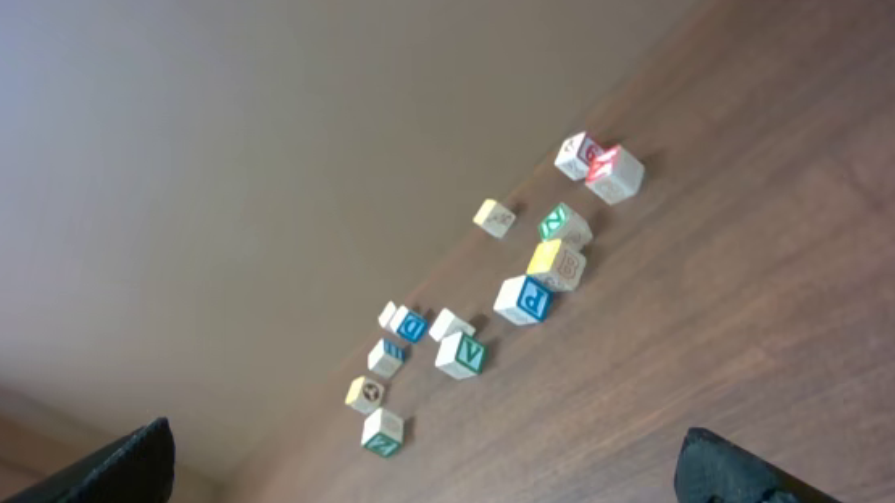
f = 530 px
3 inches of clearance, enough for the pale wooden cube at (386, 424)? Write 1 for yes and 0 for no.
1
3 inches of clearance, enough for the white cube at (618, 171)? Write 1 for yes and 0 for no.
1
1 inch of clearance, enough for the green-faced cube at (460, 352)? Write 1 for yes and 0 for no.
0
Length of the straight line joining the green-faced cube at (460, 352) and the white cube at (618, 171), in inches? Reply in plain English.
Between the green-faced cube at (460, 352) and the white cube at (618, 171), the distance is 7.8 inches.
